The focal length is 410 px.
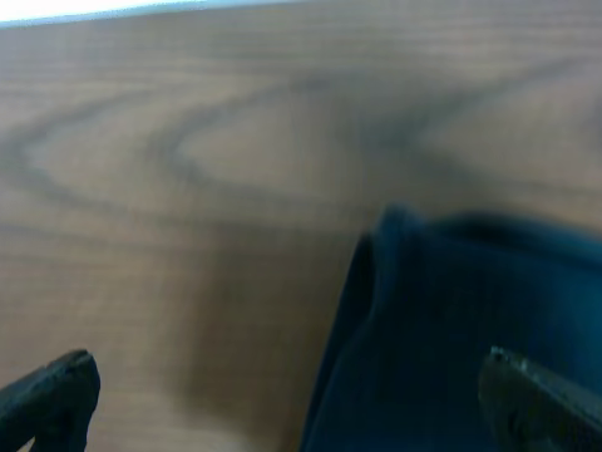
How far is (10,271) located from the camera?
181 mm

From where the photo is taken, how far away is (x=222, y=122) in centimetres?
20.1

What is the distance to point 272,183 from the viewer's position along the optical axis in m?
0.19

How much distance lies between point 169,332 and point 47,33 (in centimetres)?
19.9

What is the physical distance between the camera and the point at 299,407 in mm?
151

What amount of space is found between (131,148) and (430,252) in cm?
15.0

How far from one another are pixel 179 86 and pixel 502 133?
0.16 m

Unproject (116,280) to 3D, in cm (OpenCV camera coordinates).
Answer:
(-8.1, 2.4, 17.5)

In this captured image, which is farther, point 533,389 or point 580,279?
point 580,279

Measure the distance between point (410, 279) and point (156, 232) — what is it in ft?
0.37

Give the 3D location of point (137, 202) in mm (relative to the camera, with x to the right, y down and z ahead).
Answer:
(-77, -11, 189)

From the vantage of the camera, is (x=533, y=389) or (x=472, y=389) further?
(x=472, y=389)

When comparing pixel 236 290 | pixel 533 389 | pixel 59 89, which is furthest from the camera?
pixel 59 89

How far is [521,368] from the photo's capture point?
0.08 metres

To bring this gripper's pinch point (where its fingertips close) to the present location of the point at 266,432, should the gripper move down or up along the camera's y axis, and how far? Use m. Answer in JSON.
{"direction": "down", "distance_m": 0.042}

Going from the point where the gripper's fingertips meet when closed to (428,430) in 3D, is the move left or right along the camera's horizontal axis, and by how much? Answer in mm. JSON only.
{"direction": "right", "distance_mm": 48}

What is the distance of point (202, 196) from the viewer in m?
0.19

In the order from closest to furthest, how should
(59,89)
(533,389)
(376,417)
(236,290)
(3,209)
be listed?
1. (533,389)
2. (376,417)
3. (236,290)
4. (3,209)
5. (59,89)

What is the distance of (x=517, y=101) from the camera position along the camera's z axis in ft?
0.63

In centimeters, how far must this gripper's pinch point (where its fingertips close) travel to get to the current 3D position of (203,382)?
7.5

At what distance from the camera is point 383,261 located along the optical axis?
0.17 meters

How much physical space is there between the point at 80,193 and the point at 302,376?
0.14 metres

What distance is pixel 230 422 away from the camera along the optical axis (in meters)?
0.15

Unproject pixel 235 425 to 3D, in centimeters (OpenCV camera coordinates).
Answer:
(-2.5, 7.4, 15.0)

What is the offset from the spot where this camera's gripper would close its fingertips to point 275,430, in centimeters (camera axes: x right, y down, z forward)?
(-0.6, 4.1, 5.3)

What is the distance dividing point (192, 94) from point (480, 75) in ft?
0.47
